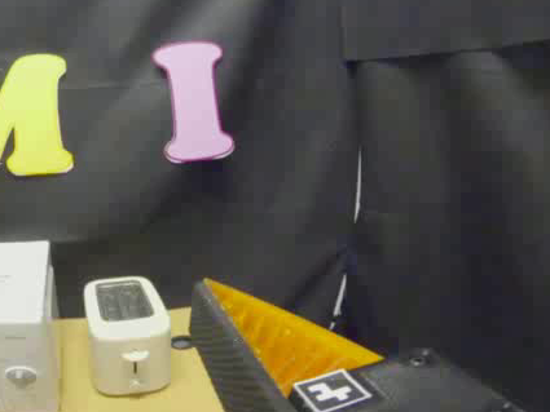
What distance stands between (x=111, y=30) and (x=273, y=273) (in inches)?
32.51

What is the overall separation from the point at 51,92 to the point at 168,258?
538mm

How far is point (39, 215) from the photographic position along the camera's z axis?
824mm

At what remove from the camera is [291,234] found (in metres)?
1.14

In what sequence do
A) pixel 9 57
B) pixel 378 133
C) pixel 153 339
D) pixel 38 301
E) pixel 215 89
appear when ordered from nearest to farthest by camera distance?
pixel 38 301
pixel 153 339
pixel 9 57
pixel 215 89
pixel 378 133

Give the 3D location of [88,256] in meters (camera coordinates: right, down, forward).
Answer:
(-0.424, 0.144, 0.899)

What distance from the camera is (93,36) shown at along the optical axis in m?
0.80

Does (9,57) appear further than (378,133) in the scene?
No

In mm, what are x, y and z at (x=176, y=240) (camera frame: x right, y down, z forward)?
(-235, 97, 992)

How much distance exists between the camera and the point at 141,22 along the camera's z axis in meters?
0.83

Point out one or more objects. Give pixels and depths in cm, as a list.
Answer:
- microwave oven [20, 319]: 41.3 cm
- white toaster [127, 333]: 56.3 cm

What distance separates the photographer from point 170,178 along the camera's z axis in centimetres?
94.3

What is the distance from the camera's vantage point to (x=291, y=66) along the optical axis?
102.8 cm

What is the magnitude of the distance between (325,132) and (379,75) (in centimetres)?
22.7

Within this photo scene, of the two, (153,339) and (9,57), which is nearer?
(153,339)

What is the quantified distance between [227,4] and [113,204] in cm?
61.8

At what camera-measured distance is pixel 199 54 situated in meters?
0.91

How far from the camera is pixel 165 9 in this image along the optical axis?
850mm
